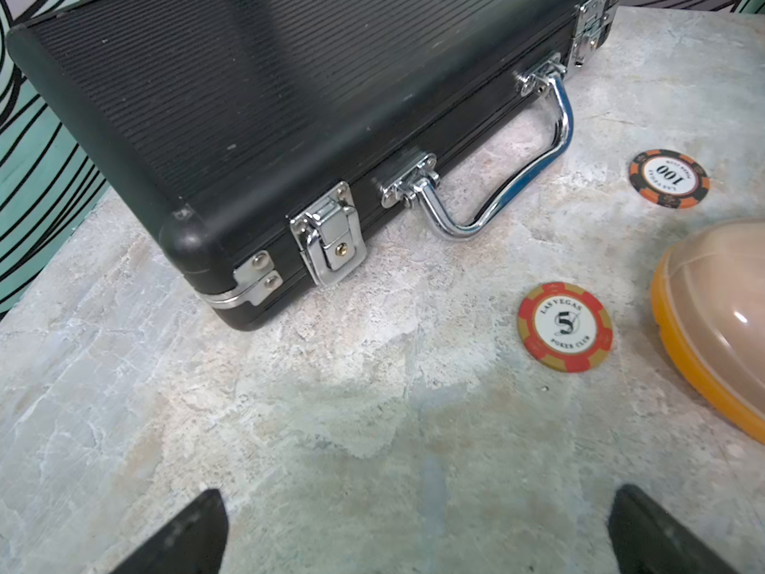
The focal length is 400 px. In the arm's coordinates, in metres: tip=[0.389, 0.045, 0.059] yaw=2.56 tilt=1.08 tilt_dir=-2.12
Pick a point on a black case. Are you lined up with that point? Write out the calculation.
Black case: at (240, 82)
Where the gripper would land if it went straight down: (428, 521)
Offset right in the picture ≈ -0.081 m
Offset up in the picture ≈ 0.158 m
Picture right, in the arm's axes = (cos(yaw), sin(yaw)) = (cos(2.56), sin(2.56)) = (-0.836, 0.549)
Picture up, in the arm's axes = (-sin(yaw), cos(yaw)) = (-0.549, -0.836)
Move = offset right × picture right + offset up × picture up = -0.081 × (-0.836, 0.549) + 0.158 × (-0.549, -0.836) = (-0.019, -0.177) m
New position = tip + move = (0.389, 0.045) + (-0.019, -0.177) = (0.370, -0.132) m
Distance to move = √((-0.019)² + (-0.177)²) = 0.178 m
Lined up (within 0.02 m)? 0.178 ≥ 0.02, so no
